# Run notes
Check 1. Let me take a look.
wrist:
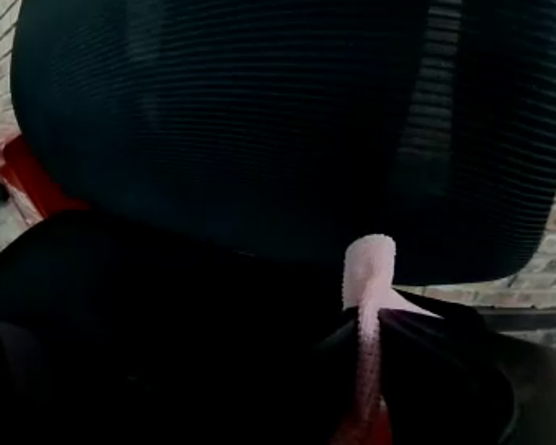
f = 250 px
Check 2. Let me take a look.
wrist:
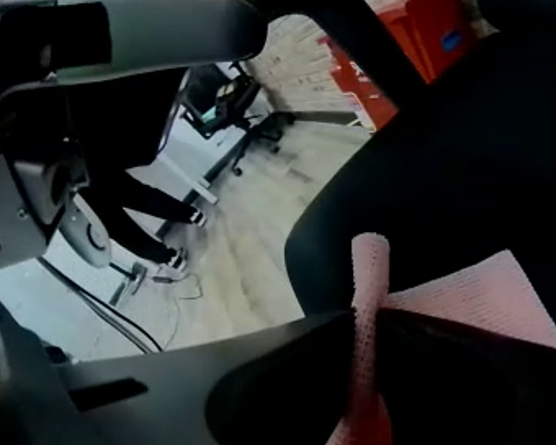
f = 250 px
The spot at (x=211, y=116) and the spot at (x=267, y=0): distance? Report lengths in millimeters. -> It comes to 1907 mm.
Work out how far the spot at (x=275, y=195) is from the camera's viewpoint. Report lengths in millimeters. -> That's 1464 mm.
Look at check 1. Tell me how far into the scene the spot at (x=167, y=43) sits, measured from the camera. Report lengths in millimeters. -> Approximately 122 mm.
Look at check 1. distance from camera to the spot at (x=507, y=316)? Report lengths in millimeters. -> That's 437 mm.
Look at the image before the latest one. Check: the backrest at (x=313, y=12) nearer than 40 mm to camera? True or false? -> False.
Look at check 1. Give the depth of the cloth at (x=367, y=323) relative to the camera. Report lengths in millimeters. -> It's about 95 mm away.
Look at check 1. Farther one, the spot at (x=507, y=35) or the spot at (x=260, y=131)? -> The farther one is the spot at (x=260, y=131).
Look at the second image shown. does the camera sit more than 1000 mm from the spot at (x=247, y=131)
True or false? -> True.
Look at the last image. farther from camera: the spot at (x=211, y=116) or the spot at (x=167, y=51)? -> The spot at (x=211, y=116) is further.
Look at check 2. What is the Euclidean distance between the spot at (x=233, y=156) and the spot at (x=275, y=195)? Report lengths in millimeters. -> I'd say 1099 mm.
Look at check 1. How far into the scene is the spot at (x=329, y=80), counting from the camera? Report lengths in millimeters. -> About 92 mm from the camera.
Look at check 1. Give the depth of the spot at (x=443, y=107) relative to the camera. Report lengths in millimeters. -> About 76 mm from the camera.
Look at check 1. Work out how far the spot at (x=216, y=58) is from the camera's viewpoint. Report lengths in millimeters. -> It's about 112 mm away.
